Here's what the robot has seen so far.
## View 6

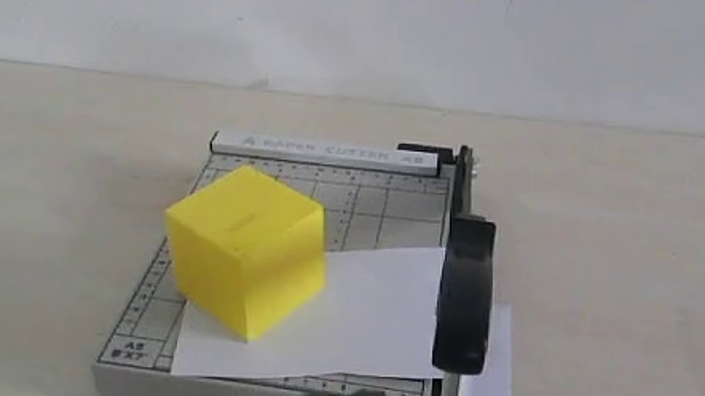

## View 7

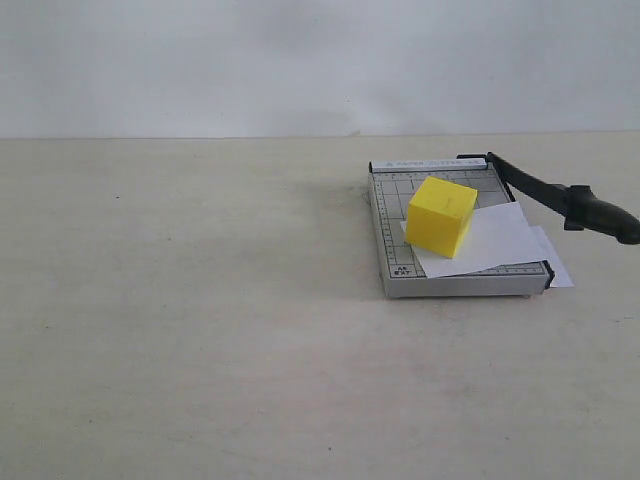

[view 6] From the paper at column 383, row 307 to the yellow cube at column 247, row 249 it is 9.4 cm.
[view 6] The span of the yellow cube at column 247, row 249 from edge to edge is 9.3 cm.
